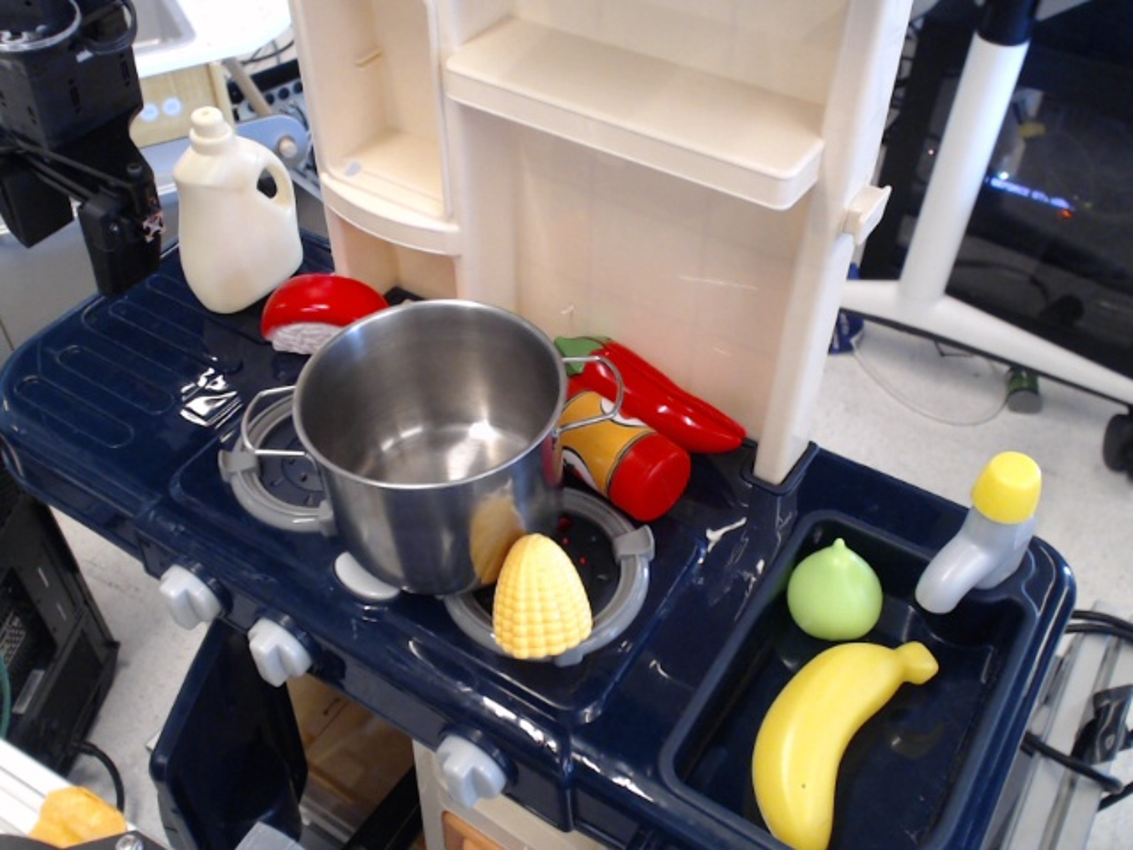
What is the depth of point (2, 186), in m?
0.439
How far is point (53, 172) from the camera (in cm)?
42.4
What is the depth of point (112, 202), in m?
0.410
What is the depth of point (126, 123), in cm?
42.0
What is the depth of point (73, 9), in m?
0.386
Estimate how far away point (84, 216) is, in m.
0.412
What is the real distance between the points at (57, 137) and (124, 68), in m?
0.038
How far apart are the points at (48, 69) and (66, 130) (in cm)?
2.5
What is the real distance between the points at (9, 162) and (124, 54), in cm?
7.2
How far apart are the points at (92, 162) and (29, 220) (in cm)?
7.7
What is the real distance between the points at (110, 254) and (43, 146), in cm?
4.5
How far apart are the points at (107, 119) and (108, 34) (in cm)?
3.3
